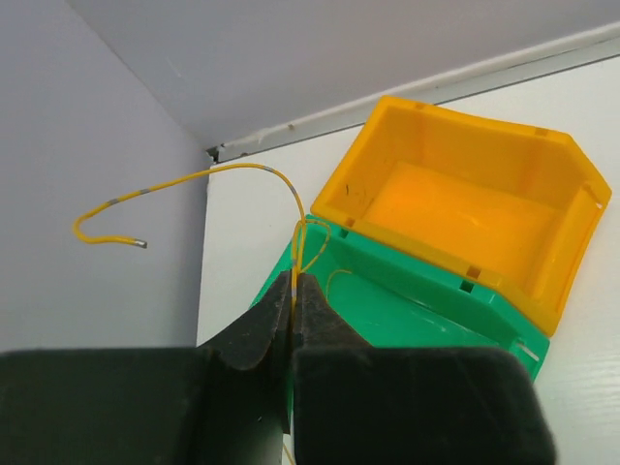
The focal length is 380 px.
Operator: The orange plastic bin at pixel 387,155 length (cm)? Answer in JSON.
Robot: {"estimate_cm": 18.1}
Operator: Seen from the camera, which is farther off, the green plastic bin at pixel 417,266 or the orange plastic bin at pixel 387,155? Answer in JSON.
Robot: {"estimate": "orange plastic bin"}
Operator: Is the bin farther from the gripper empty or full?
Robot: The bin farther from the gripper is empty.
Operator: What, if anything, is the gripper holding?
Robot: A thin yellow cable or cord
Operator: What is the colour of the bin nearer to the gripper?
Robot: Green
